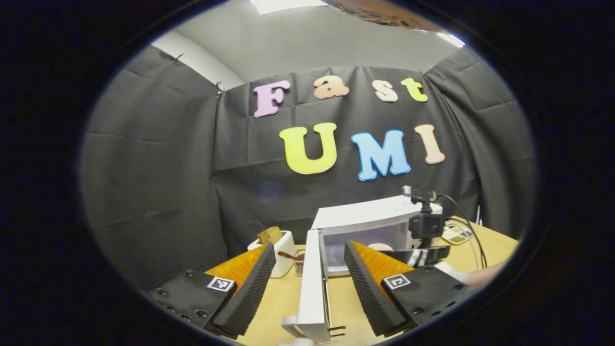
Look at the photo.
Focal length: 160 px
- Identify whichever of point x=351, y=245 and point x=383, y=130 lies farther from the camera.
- point x=383, y=130
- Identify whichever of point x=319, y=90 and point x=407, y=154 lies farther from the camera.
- point x=319, y=90
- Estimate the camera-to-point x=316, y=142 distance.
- 92.8 centimetres
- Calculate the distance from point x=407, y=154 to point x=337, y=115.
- 55.7 centimetres
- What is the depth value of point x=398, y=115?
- 88.9 centimetres
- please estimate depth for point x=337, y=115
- 94.5 centimetres
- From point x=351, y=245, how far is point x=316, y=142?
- 85.5 centimetres
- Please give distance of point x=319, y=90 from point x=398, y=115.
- 62.3 centimetres
